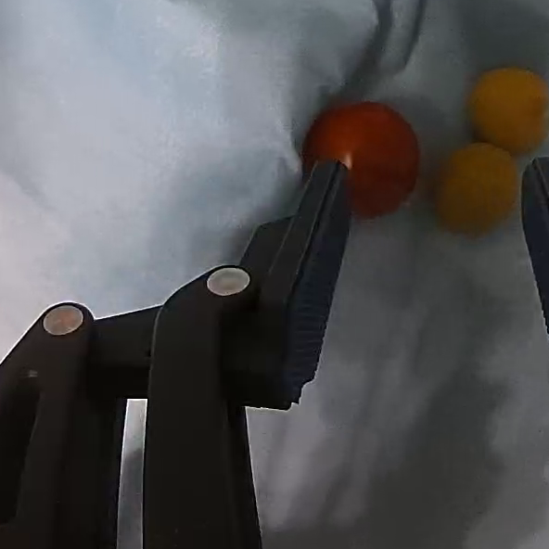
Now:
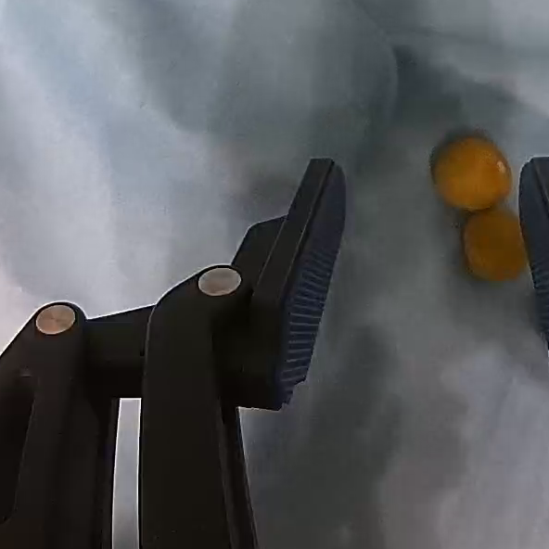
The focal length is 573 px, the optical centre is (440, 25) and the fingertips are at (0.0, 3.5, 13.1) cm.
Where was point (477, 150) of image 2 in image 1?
[514, 83]
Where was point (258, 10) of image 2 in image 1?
out of view
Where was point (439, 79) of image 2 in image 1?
[483, 0]
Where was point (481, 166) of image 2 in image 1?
[517, 101]
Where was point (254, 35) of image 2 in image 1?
out of view
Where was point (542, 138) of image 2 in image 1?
out of view
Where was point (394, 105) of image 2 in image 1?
[427, 18]
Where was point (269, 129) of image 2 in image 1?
[279, 23]
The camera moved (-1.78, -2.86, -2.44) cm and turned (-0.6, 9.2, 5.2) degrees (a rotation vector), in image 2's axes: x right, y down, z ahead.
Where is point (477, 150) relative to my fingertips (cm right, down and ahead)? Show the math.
Same point in image 1: (514, 83)
Lens distortion: small
Corrected for the turn = (514, 83) rotated by (0.6, -9.2, -5.2) degrees = (426, 74)
Parallax in y = 74 - 150 = -76 px
Pixels from centre = 74 - 25 = 49 px
Depth = (focal length * move down - pixels from centre * move ahead) / parallax = (573 * (-2.86) - 49 * (-2.44)) / (-76) = (-1638.78 - (-119.56)) / (-76) = -1519.22 / (-76) = 20.0 cm
Right of the camera = (x - centre x) * depth / focal length = (477 - 440) * 20.0 / 573 = 1.3 cm
Down from the camera = (y - centre y) * depth / focal length = (150 - 25) * 20.0 / 573 = 4.4 cm
Offset = (right, down, depth) - fingertips = (1.3, 4.4, 20.0) - (0.0, 3.5, 13.1) = (1.3, 0.9, 6.9) cm
Between the fingers? no
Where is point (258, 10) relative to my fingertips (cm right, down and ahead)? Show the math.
Same point in image 1: out of view, so can't triangulate
Estimated depth ~ 17.5 cm
Right of the camera ~ -5.8 cm
Down from the camera ~ -0.5 cm
Offset = (right, down, depth) - fingertips = (-5.8, -0.5, 17.5) - (0.0, 3.5, 13.1) = (-5.8, -4.0, 4.4) cm
Between the fingers? no
